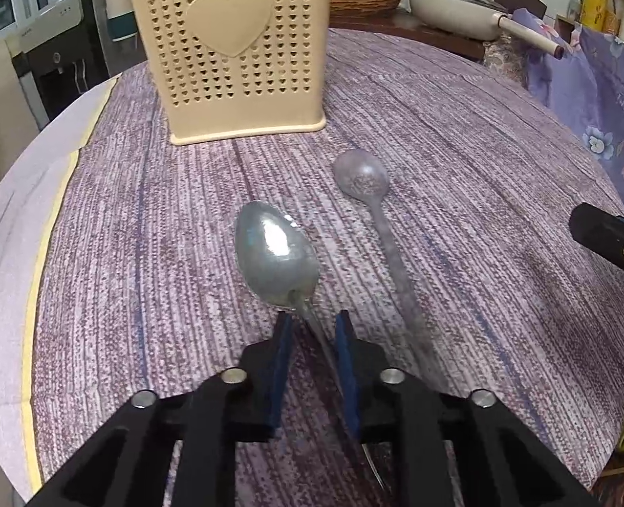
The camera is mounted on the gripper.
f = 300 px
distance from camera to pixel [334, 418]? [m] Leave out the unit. 0.106
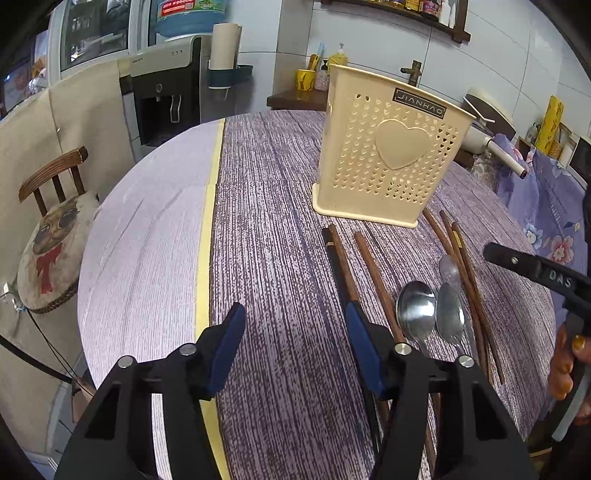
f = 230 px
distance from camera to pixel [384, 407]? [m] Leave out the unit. 0.118
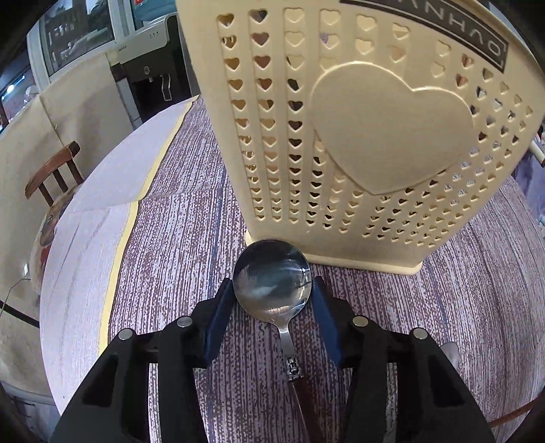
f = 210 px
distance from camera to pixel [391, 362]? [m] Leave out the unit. 0.062
